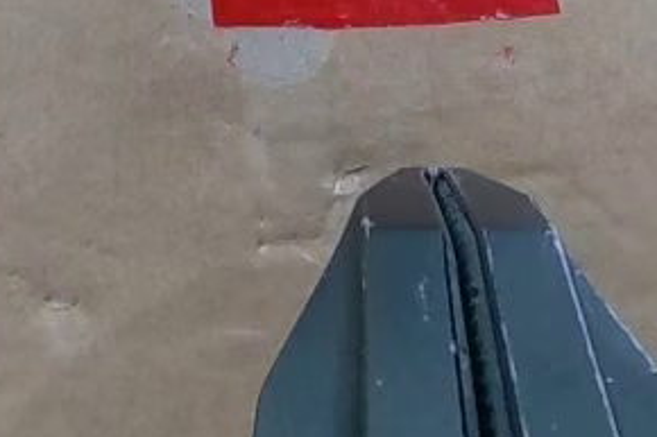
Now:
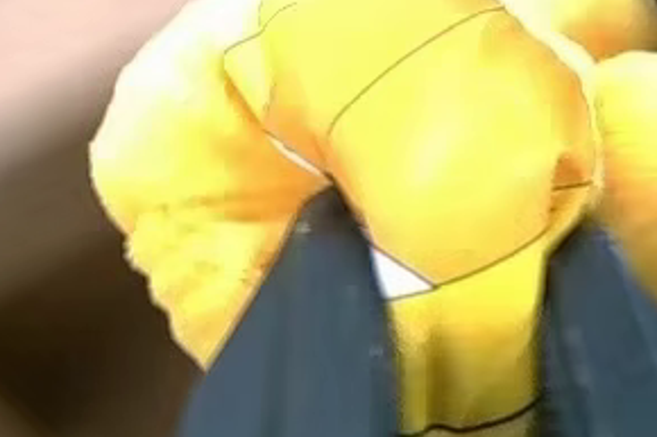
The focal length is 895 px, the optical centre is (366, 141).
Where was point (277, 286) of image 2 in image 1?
on the gripper
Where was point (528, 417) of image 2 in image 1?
on the gripper
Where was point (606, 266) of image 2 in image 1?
on the gripper
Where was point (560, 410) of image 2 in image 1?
on the gripper
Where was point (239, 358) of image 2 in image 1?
on the gripper
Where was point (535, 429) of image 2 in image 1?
on the gripper
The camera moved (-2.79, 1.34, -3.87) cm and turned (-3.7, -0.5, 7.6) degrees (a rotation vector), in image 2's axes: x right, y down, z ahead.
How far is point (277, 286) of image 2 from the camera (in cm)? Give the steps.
Match in image 1: it moves with the camera, so can't triangulate
Estimated depth ≈ 7.0 cm
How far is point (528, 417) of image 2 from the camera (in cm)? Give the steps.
Match in image 1: it moves with the camera, so can't triangulate
Estimated depth ≈ 7.1 cm
